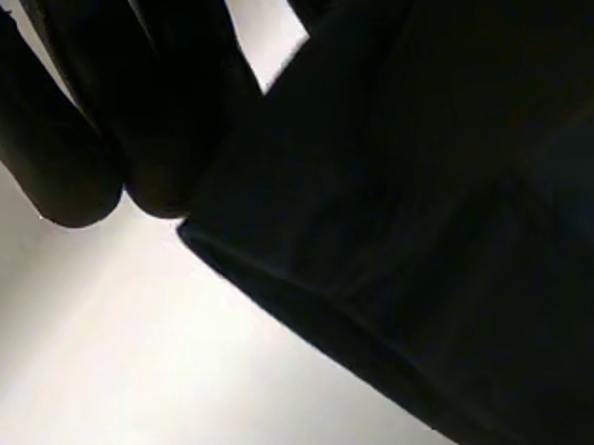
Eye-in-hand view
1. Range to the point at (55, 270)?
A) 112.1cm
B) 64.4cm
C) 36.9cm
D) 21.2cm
B
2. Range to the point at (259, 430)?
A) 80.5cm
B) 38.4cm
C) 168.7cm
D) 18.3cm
B
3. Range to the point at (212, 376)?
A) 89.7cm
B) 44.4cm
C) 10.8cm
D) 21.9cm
B
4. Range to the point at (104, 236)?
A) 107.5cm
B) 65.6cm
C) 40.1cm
B
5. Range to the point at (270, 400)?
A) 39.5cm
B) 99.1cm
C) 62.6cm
A
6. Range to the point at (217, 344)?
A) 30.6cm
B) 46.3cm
B
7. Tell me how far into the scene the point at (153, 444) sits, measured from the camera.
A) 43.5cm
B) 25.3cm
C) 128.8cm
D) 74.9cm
A
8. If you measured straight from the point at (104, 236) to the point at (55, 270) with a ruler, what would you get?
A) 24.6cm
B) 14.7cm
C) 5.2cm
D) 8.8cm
C
